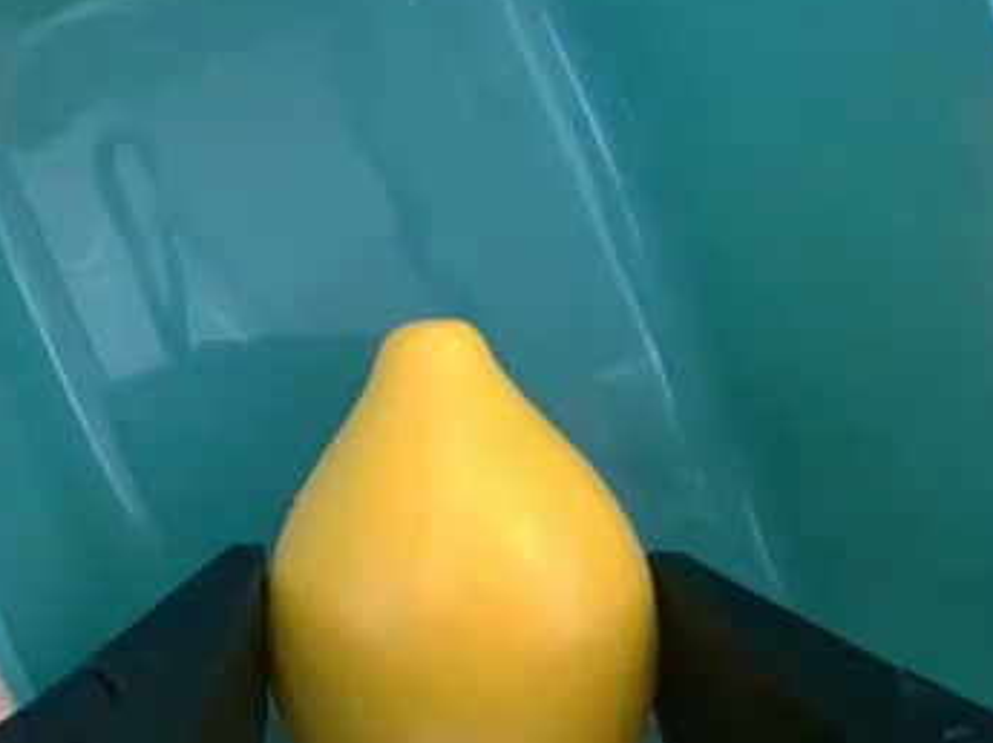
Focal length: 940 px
distance from fingertips to the teal tupperware @ (x=818, y=289) in inches?
Answer: 2.2 inches
How far are the fingers' ends from the yellow lemon @ (x=461, y=606) in inches?
Answer: 0.8 inches
